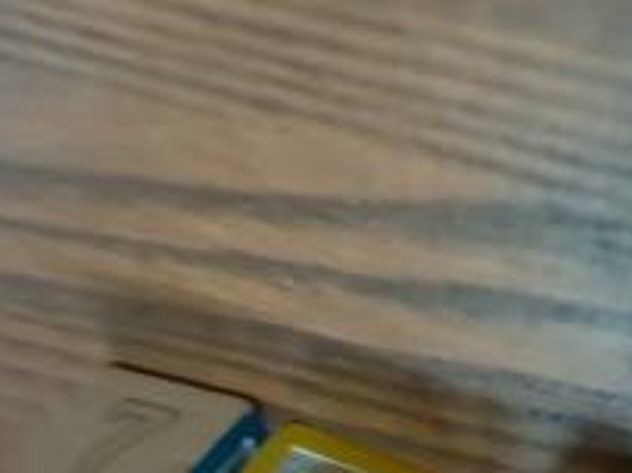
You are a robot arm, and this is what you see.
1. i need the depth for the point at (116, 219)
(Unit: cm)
approximately 14.9 centimeters
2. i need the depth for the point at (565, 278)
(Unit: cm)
approximately 11.0 centimeters
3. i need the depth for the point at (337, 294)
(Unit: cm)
approximately 13.2 centimeters
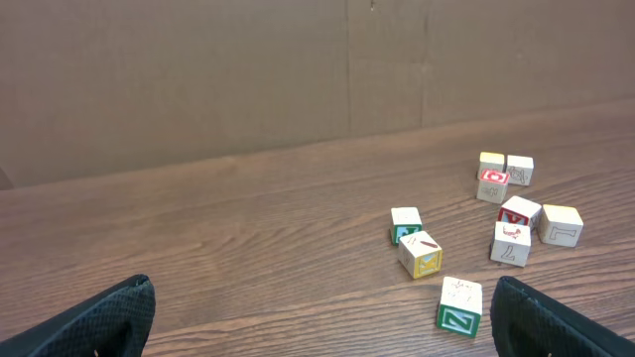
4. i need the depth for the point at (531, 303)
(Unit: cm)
approximately 7.4 centimeters
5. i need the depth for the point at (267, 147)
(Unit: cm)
approximately 61.9 centimeters
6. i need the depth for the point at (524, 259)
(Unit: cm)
approximately 30.7 centimeters
